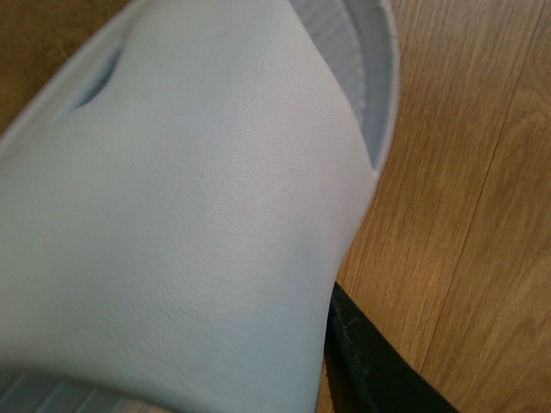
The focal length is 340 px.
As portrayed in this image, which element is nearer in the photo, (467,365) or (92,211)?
(92,211)

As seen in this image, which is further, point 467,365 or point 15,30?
point 467,365

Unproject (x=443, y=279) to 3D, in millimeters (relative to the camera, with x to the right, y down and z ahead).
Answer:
(79, 32, 160)

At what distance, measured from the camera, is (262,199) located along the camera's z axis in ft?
0.21

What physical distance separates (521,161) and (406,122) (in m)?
0.07

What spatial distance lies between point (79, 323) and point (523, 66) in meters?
0.19

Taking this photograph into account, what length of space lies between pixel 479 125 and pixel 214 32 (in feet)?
0.41

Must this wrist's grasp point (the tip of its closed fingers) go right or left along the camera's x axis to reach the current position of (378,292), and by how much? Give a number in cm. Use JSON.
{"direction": "right", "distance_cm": 3.8}

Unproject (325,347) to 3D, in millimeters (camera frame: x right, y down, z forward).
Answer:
(11, 31, 78)

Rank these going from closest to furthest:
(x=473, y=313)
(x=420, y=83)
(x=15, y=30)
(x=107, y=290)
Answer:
1. (x=107, y=290)
2. (x=15, y=30)
3. (x=420, y=83)
4. (x=473, y=313)

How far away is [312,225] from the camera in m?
0.07

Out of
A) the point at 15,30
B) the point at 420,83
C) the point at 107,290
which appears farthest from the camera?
the point at 420,83

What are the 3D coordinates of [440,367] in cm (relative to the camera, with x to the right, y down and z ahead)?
(8.2, 7.8, 16.9)

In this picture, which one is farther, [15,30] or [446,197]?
[446,197]

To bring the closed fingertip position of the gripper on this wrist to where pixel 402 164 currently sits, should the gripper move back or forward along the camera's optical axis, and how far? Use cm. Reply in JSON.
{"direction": "forward", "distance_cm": 4.1}

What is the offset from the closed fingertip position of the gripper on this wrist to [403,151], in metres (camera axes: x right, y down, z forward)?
(0.045, -0.047, 0.040)

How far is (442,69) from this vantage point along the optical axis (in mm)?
138

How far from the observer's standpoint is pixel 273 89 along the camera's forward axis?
0.237 feet

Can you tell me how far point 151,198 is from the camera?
61 mm

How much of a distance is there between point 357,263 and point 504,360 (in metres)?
0.11

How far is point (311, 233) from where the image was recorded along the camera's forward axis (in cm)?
7.3

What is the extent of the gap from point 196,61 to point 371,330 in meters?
0.07

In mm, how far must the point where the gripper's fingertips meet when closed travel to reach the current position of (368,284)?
59

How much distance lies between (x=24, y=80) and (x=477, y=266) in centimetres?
19.4

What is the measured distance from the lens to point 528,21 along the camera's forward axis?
14.4cm

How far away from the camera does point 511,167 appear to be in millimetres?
156

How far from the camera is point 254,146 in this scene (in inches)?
2.62
